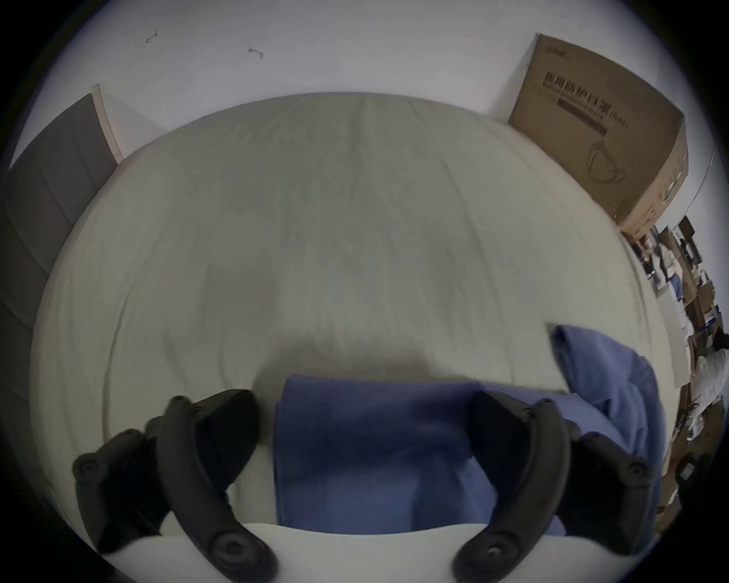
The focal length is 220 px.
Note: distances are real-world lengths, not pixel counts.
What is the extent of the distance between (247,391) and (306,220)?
11.9 cm

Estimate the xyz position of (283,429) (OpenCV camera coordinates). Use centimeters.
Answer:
(-3.5, 5.9, 7.6)

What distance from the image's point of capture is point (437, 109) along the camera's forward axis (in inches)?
16.08

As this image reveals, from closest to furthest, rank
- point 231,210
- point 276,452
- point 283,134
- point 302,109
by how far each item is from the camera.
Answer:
point 276,452, point 231,210, point 283,134, point 302,109

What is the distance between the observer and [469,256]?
0.15 metres

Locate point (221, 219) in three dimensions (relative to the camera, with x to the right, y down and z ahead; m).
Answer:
(-0.119, -0.060, 0.147)

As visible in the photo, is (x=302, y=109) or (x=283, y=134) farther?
(x=302, y=109)

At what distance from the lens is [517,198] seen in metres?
0.20

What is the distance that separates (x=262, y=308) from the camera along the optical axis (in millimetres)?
113

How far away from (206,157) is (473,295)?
359mm

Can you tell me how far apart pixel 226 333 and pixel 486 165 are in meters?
0.35

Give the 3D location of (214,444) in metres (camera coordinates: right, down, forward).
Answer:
(-0.051, 0.051, 0.049)

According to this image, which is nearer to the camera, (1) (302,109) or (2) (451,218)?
(2) (451,218)

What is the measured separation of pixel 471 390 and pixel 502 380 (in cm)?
2.6

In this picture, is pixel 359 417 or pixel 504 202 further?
pixel 504 202

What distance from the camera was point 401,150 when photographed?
22.6cm

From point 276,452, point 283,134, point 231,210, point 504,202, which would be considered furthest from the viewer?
point 283,134

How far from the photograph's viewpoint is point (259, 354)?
0.10m

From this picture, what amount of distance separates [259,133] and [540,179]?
48.1 cm

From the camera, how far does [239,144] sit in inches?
8.91

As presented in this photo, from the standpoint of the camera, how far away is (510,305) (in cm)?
12.7

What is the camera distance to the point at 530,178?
0.25m

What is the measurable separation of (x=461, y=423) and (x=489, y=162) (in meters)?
0.34
